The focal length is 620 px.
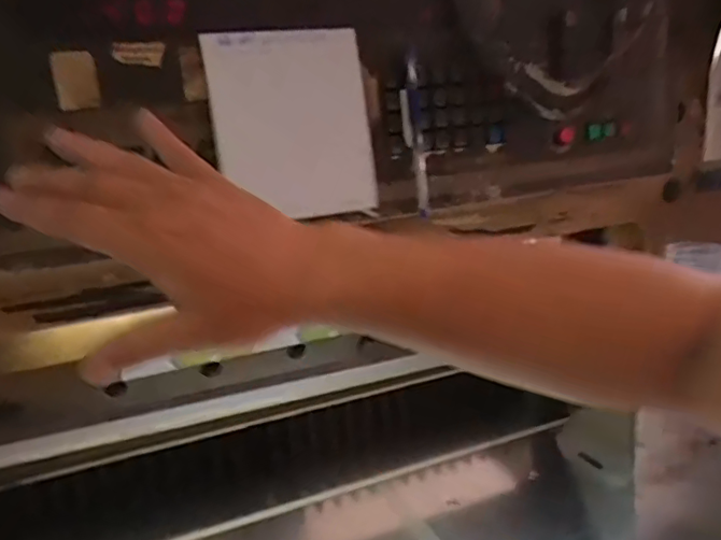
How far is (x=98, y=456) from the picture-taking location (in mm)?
687

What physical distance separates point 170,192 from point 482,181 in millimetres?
331

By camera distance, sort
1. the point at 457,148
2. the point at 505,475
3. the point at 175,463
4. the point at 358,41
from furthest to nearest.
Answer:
the point at 505,475 > the point at 175,463 > the point at 457,148 > the point at 358,41

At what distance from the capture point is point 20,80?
41.3 centimetres

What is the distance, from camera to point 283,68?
1.608 feet

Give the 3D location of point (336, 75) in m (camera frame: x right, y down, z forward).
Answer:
(-0.020, -0.158, 0.503)

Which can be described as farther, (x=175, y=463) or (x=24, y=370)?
(x=175, y=463)

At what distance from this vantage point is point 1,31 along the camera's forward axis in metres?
0.405

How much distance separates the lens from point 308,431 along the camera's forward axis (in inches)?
34.98

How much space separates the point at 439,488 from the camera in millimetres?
991

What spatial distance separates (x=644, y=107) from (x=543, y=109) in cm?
17.5

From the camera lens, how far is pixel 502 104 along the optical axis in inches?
22.28

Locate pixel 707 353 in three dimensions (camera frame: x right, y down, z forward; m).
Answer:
(0.171, 0.041, 0.305)

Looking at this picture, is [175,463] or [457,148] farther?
[175,463]

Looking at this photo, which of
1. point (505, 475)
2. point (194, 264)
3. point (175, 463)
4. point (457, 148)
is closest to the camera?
point (194, 264)

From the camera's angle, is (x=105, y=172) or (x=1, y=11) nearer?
(x=105, y=172)

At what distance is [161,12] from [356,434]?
2.246 feet

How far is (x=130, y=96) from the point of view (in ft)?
1.489

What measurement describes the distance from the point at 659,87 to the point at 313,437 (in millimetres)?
628

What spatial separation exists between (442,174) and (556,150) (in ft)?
0.400

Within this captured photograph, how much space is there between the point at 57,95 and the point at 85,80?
2.2cm

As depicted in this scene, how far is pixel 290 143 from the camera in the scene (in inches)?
20.17

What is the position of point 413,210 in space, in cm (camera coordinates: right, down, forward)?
(4.8, -5.4, 55.3)
